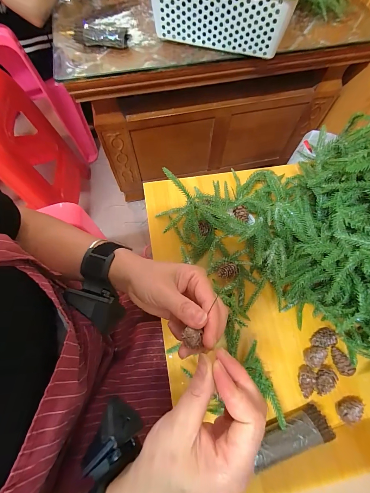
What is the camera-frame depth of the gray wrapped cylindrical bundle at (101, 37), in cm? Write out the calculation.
Edge pixels: (73, 34), (128, 40)
Real size parallel to the image plane: about 12.1 cm
Size in the image = sqrt((128 - 73)^2 + (40 - 34)^2) = 55 px
Focal length: about 240 px
Distance from the camera = focal length * real size / size in the image = 240 * 12.1 / 55 = 52.8 cm
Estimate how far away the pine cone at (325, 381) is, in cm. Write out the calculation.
Edge pixels: (325, 366), (325, 394)
Real size parallel to the image plane: about 3.8 cm
Size in the image = 394 - 366 = 28 px
Distance from the camera = focal length * real size / size in the image = 240 * 3.8 / 28 = 32.6 cm
